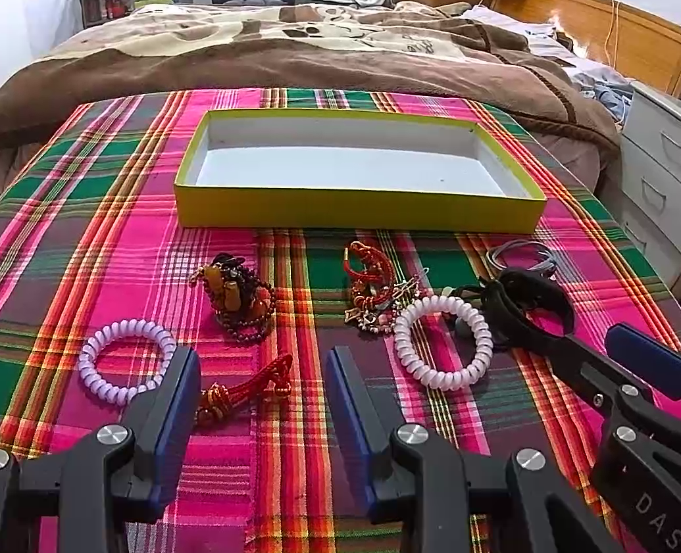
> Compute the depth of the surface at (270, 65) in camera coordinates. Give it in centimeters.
It's 79 cm away.
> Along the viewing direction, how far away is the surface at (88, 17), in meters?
1.91 m, roughly.
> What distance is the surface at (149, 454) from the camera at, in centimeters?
7 cm from the camera.
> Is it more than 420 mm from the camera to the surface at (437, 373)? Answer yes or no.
No.
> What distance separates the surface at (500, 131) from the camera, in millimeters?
About 473 mm.
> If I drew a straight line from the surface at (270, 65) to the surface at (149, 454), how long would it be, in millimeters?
Somewhere around 880 mm.
